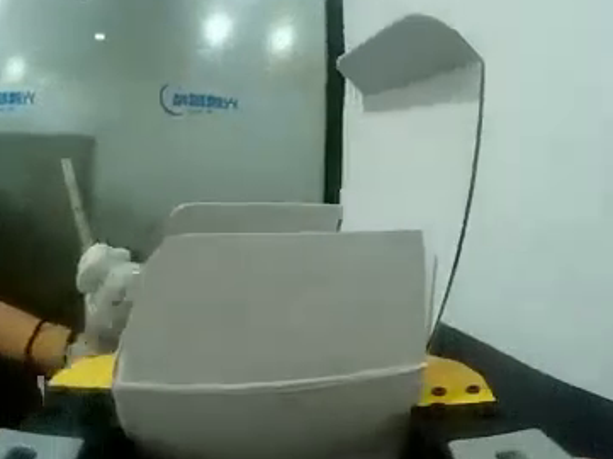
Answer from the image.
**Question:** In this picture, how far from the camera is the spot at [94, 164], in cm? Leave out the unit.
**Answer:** 91.6

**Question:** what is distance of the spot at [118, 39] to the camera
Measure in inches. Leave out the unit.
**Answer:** 34.2

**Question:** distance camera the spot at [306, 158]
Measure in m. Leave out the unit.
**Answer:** 1.142

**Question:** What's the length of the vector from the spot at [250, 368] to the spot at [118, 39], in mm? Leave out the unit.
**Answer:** 1140

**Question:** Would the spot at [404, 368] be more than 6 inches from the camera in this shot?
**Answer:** no

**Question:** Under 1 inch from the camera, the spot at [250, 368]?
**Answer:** no

